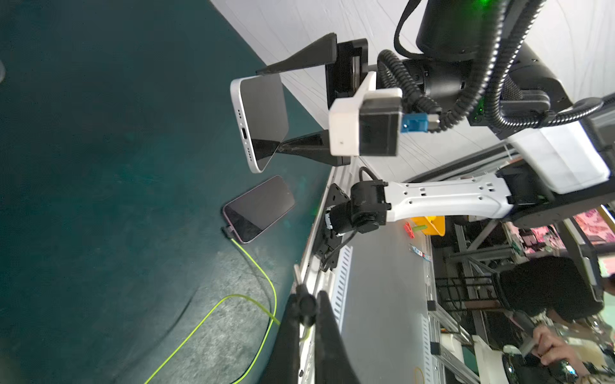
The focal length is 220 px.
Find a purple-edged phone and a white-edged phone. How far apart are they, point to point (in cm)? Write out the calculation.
Purple-edged phone: pixel (250, 213), depth ≈ 38.3 cm
White-edged phone: pixel (257, 92), depth ≈ 19.1 cm
Difference across the image ≈ 13.5 cm
Depth difference = 38.3 − 19.1 = 19.2 cm
Straight-line distance = √(difference across the image² + depth difference²) = √(13.5² + 19.2²) = 23.5 cm
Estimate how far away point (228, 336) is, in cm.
29.5
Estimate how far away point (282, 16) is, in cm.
53.3
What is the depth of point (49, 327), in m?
0.20
